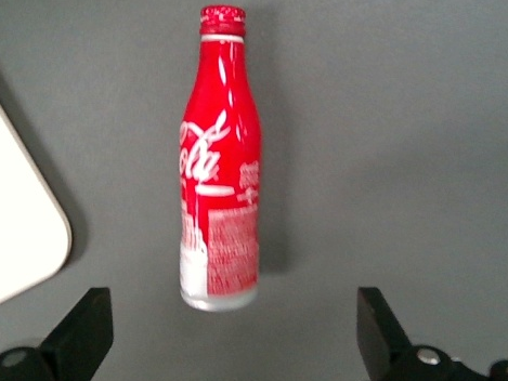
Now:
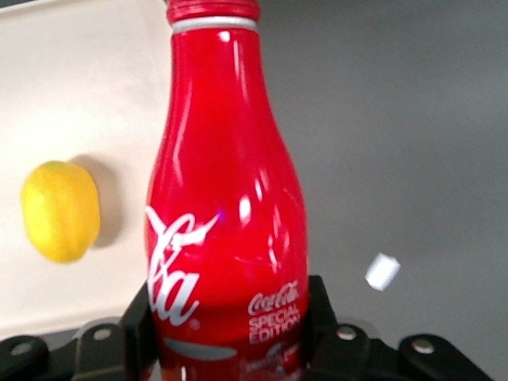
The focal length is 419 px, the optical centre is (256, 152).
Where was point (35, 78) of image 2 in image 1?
out of view
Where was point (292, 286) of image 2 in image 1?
moved
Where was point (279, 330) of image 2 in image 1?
moved
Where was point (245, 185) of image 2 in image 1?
moved
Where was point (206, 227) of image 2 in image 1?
moved
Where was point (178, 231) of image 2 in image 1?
moved
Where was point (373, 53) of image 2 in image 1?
out of view
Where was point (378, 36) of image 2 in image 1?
out of view
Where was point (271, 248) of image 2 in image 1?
moved
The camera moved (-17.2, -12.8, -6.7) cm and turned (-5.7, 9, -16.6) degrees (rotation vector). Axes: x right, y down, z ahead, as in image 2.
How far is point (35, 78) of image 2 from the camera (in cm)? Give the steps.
In image 1: out of view, so can't triangulate
Estimated depth ~ 32.4 cm
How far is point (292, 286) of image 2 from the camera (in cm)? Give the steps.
In image 1: it moved, so can't triangulate
Estimated depth ~ 11.7 cm
